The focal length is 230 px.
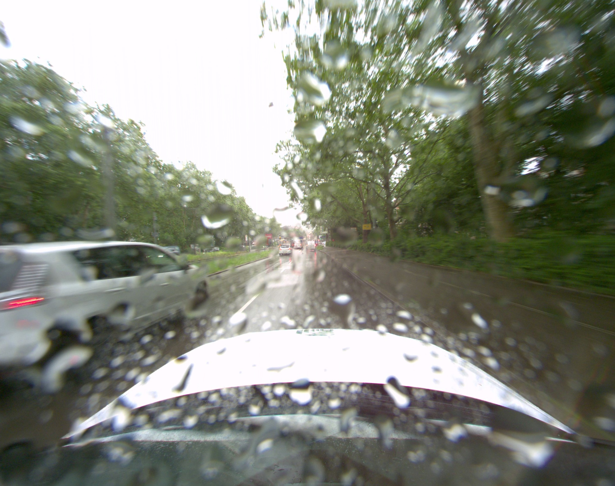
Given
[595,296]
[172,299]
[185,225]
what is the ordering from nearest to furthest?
[172,299] → [595,296] → [185,225]

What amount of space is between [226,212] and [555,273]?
213 ft

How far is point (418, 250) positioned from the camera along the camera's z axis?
42.8ft

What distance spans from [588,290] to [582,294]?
49 centimetres

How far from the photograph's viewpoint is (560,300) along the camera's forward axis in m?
4.75

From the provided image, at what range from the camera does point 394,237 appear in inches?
751

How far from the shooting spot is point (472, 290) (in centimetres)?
605

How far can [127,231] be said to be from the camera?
3827 centimetres

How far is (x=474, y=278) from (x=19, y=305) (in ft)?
31.7

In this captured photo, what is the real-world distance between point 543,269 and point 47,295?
9.79 meters

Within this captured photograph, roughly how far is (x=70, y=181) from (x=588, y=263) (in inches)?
1095

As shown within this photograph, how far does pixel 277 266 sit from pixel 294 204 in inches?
335

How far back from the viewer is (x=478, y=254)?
353 inches

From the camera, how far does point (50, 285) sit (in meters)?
2.42

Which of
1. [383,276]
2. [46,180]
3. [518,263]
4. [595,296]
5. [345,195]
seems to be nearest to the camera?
[595,296]

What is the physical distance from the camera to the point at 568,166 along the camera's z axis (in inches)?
804

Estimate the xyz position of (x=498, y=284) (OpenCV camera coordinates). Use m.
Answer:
(5.30, 1.20, 6.53)

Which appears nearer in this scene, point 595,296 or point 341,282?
point 595,296

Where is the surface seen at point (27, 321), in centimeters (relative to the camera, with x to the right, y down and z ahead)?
(-271, 75, 220)

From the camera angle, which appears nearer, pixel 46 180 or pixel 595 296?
pixel 595 296

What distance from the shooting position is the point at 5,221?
20763 millimetres

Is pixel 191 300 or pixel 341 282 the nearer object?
pixel 191 300

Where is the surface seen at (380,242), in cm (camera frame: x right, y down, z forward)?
(626, 8, 2105)
